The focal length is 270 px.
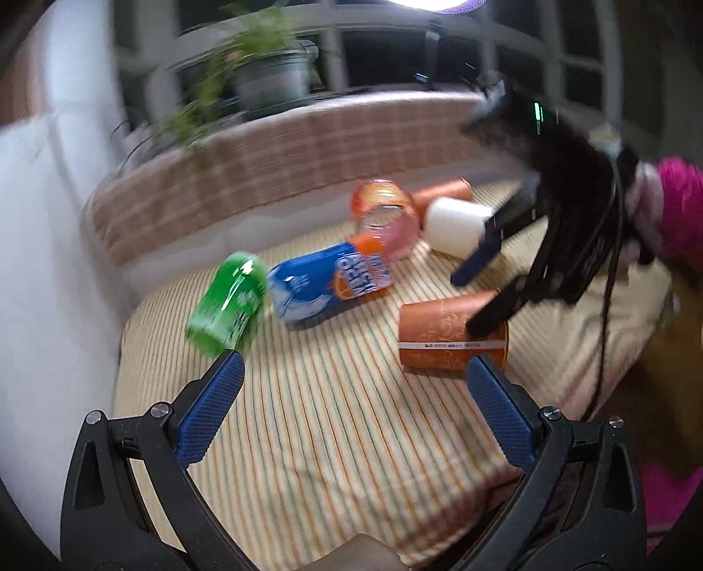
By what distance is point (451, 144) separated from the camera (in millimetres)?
443

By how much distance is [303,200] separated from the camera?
1.396ft

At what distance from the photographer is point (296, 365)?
25.1 centimetres

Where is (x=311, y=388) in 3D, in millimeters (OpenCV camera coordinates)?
(-37, 100, 230)

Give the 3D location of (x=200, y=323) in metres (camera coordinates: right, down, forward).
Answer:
(-0.145, 0.042, 0.227)

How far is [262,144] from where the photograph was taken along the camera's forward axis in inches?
13.66

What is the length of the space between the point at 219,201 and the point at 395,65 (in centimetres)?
110.8

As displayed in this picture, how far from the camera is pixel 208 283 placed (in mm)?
377

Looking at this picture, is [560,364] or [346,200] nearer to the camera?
[560,364]

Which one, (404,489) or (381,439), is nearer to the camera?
(404,489)

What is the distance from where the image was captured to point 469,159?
47.6 cm

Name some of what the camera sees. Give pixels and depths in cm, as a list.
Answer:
- cloth [330, 417]: 20.7 cm
- checked cushion [286, 158]: 37.3 cm

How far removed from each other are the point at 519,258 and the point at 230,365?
36.2 centimetres

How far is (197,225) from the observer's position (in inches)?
14.89

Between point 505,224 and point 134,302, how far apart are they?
574mm

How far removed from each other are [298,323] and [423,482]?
0.204 meters

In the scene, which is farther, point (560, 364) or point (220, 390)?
point (560, 364)

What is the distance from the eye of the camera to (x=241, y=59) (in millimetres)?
318
